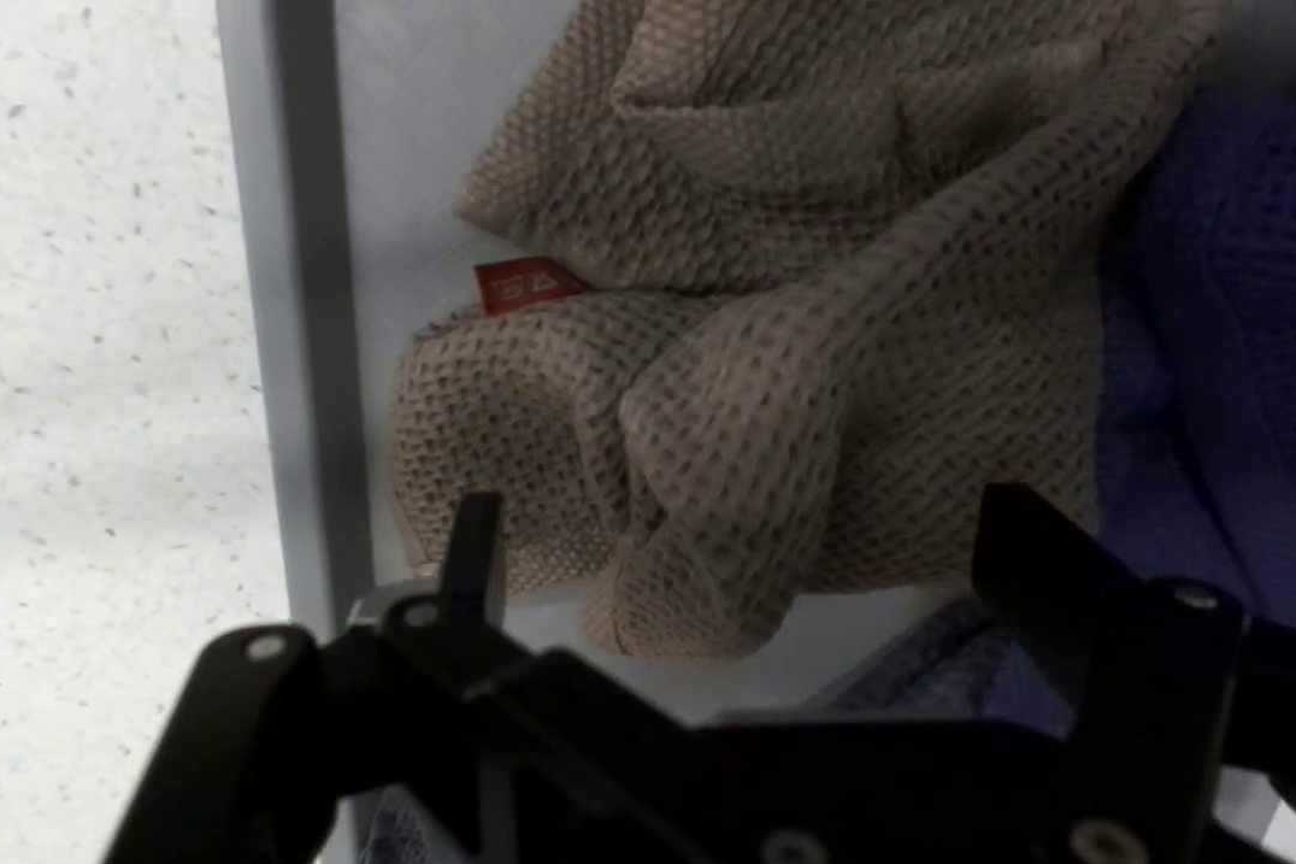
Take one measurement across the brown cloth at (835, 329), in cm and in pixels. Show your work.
Physical span ≈ 14.3 cm
Endpoints: (430, 329), (1100, 329)
Span in pixels = 1100 − 430 = 670 px
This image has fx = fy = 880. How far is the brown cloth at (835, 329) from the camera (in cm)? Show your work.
Depth = focal length × physical span ÷ span in pixels = 880 × 14.3 ÷ 670 = 18.8 cm
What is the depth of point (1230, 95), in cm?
17.3
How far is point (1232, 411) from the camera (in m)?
0.196
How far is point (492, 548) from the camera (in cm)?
13.6
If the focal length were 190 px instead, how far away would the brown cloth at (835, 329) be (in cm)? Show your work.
Depth = focal length × physical span ÷ span in pixels = 190 × 14.3 ÷ 670 = 4.1 cm
